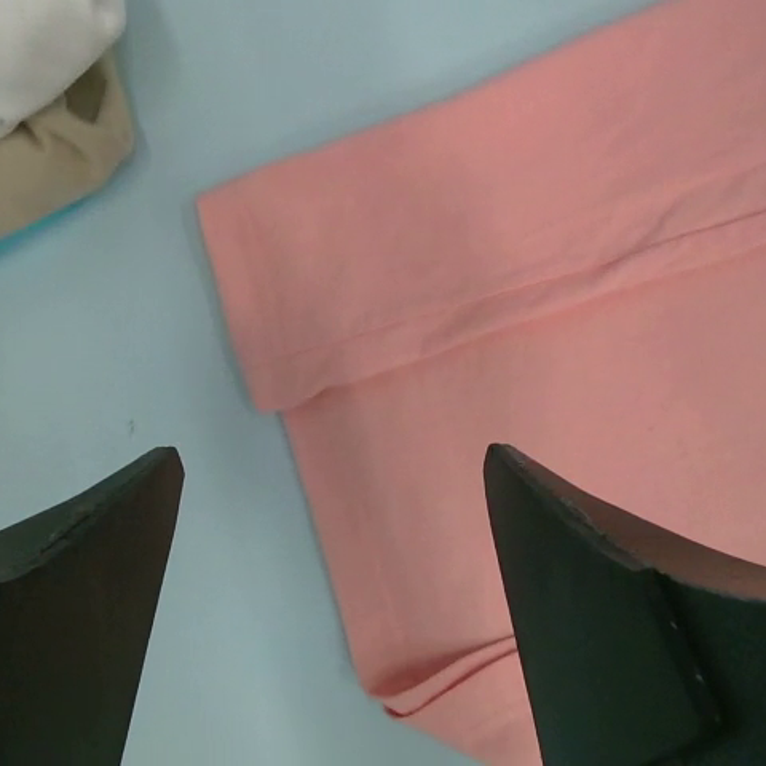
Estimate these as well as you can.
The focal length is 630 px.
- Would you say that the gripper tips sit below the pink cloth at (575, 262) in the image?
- Yes
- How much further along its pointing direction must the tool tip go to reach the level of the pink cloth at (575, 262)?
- 11.5 cm
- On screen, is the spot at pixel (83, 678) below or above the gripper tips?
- Below
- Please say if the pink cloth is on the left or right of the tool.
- Right
